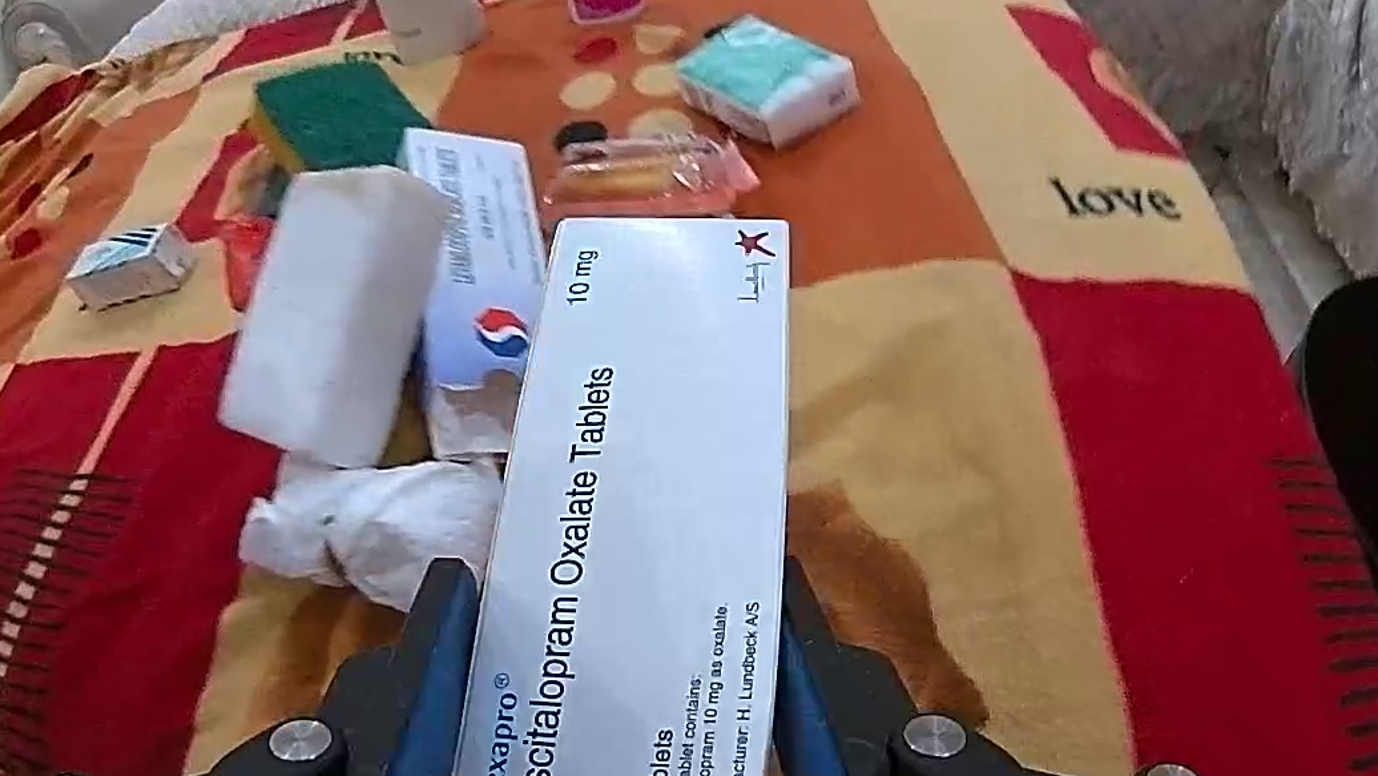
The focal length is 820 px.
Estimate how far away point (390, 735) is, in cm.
7.7
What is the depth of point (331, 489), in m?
0.22
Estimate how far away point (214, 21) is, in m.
1.30
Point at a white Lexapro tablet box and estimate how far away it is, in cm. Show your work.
Position in the image: (647, 546)
Opposite edges: (484, 573), (781, 618)
Size in the image = sqrt((781 - 484)**2 + (618 - 573)**2) = 300 px
Actual size ~ 4.0 cm
Depth = focal length * actual size / size in the image = 820 * 4.0 / 300 = 10.9 cm
